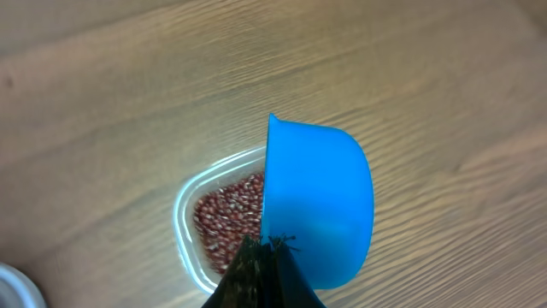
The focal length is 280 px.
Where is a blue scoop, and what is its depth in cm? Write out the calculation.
Location: (318, 210)
Endpoints: (264, 199), (373, 207)
Span in pixels = √((373 - 264)² + (207 - 199)²) = 109 px
True span ≈ 4.3 cm
Depth = focal length × true span / span in pixels = 280 × 4.3 / 109 = 11.0 cm
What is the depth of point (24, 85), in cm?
34.9
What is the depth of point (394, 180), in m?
0.33
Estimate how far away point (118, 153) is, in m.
0.33
